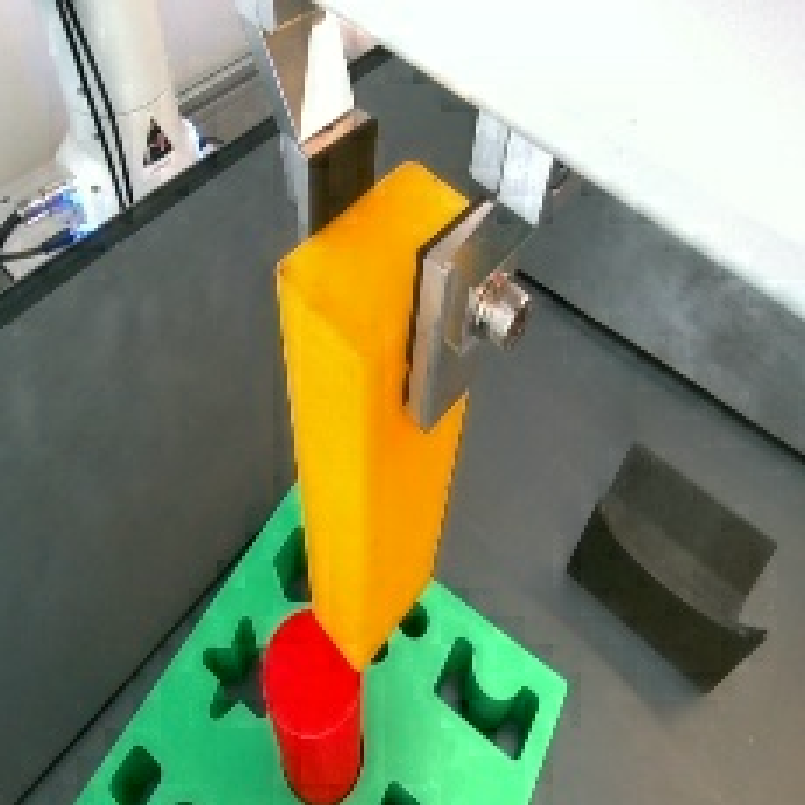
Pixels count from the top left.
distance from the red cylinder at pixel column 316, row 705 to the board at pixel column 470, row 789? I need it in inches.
5.3in
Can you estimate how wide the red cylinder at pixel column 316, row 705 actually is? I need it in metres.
0.045m
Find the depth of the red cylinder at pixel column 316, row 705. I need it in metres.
0.260m
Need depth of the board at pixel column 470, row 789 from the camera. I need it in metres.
0.336m
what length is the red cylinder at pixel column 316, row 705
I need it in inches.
3.9in
